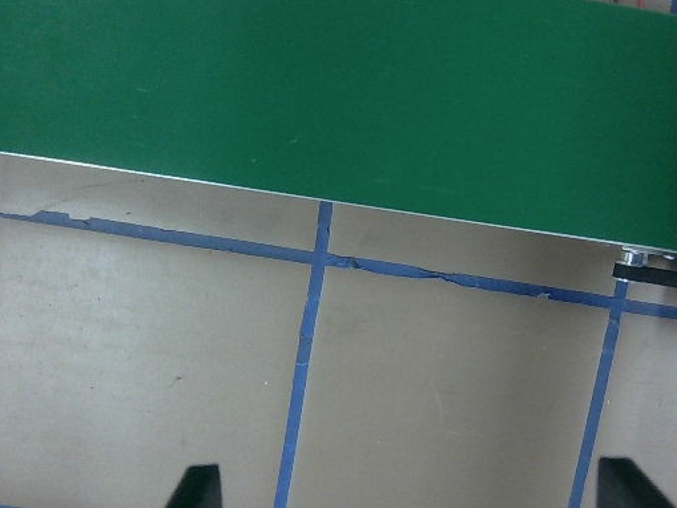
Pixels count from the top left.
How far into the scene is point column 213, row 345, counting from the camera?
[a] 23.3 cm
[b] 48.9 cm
[b]
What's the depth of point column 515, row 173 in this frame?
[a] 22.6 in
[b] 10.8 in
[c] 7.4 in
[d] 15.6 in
[d]
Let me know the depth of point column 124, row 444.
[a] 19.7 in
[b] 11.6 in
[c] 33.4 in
[a]
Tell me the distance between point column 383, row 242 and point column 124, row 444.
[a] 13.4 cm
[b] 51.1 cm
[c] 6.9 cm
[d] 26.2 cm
[d]
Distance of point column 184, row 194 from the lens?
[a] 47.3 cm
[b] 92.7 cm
[a]
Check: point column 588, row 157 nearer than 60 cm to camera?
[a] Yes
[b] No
[a]
